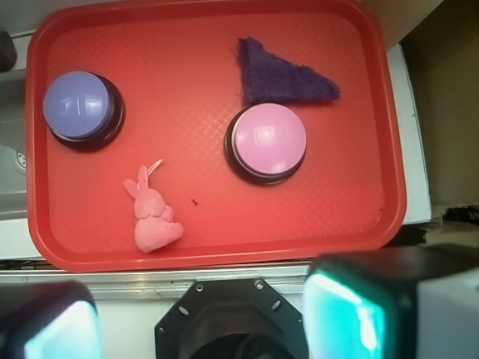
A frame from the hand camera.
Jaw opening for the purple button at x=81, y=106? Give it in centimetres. 8.3 cm
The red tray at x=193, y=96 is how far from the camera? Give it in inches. 13.1 in
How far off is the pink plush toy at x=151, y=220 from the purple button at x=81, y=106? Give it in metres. 0.151 m
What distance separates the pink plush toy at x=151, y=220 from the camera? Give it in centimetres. 29.4 cm
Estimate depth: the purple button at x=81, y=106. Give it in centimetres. 30.2 cm
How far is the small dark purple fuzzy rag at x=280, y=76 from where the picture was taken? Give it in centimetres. 32.4 cm
